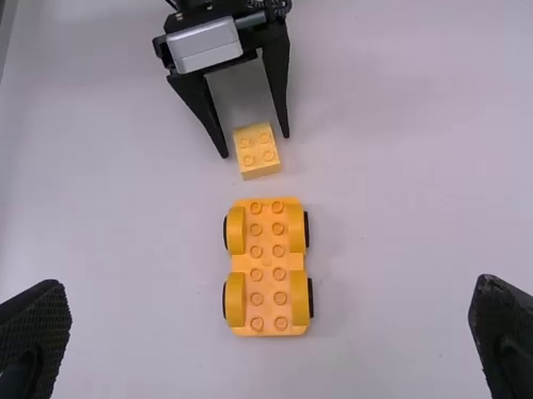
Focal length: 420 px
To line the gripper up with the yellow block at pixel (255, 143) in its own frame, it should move 0.9 cm to the left and 6.9 cm down.
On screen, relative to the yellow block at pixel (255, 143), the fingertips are lower.
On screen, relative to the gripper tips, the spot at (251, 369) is lower.
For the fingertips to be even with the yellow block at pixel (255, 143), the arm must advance 23.1 cm.
